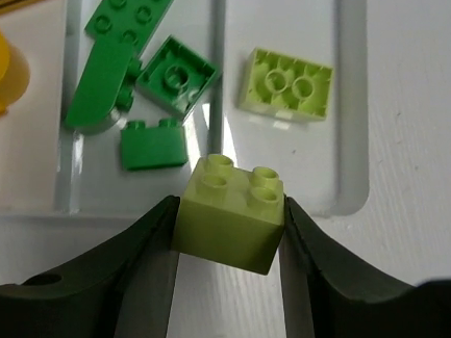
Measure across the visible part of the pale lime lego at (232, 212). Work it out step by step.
Actual size ≈ 3.2 cm
Edge pixels: (219, 262), (244, 170)
Size in the image = √((244 - 219)² + (262 - 170)²) = 95 px
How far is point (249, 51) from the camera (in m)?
0.25
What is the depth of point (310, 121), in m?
0.24
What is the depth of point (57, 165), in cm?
22.0
